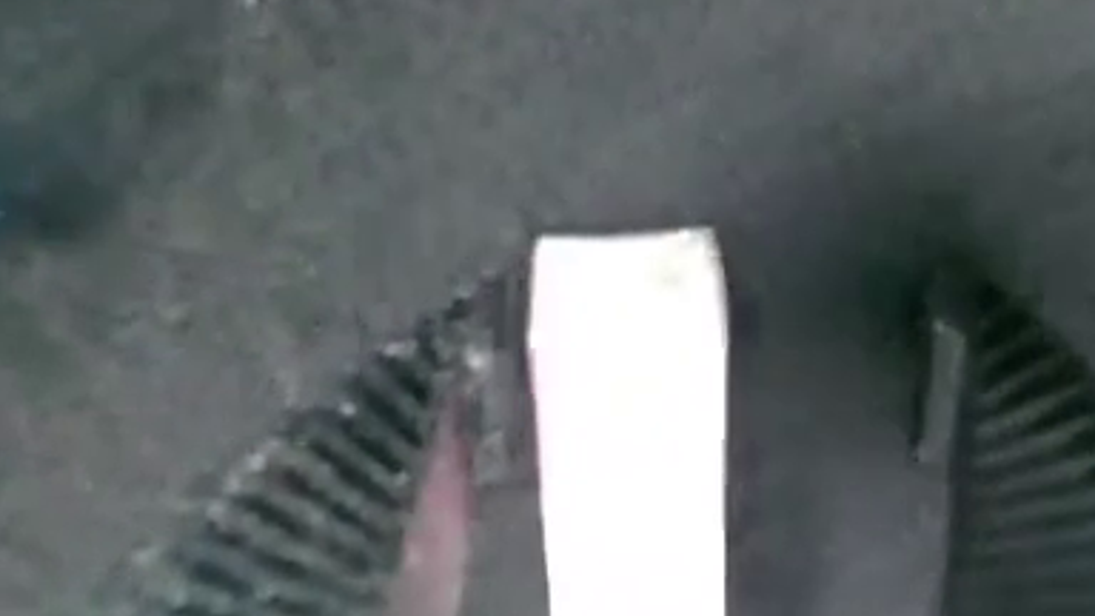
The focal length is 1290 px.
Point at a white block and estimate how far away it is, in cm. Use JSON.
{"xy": [628, 309], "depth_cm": 11.8}
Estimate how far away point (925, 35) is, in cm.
11.4
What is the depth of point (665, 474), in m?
0.124
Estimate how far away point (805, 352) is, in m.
0.130
